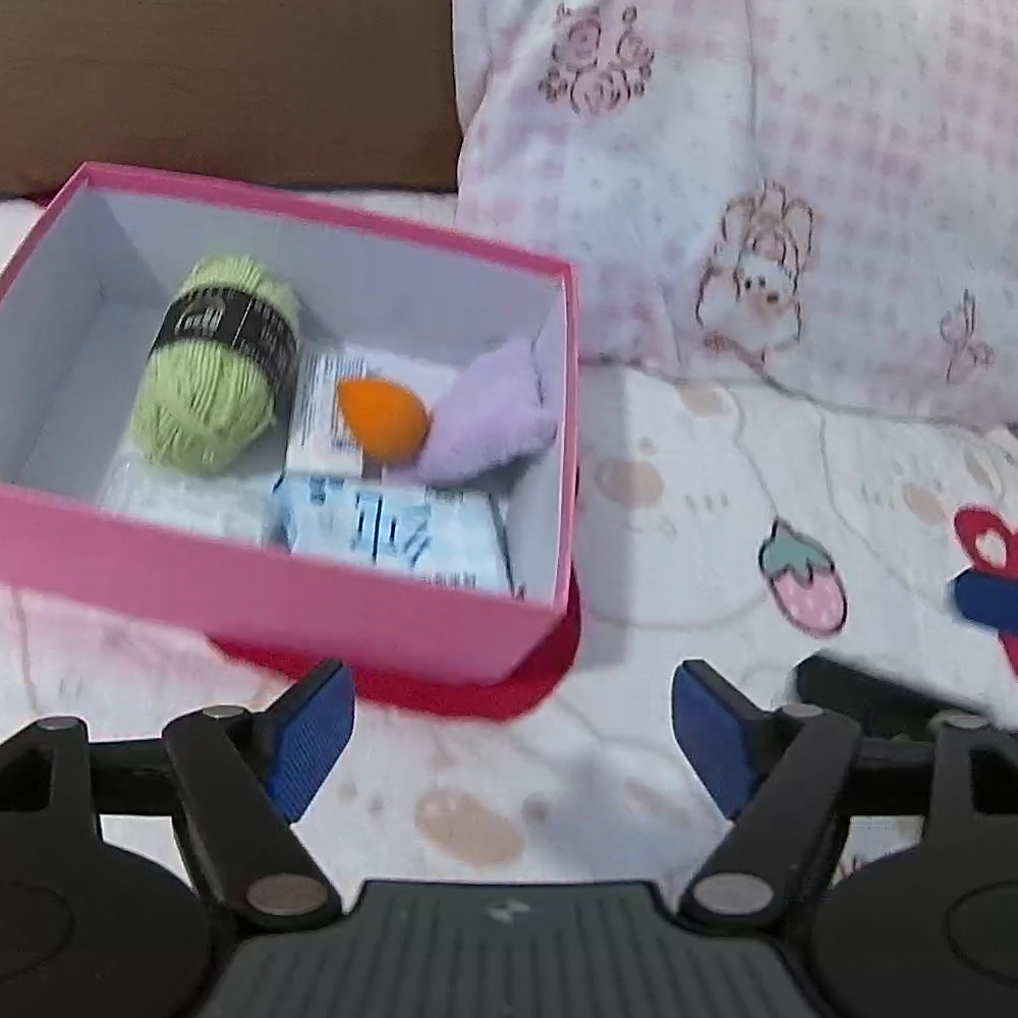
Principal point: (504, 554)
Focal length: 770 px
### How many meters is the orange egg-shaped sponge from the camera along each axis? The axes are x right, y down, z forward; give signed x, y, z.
(-0.060, -0.043, 0.389)

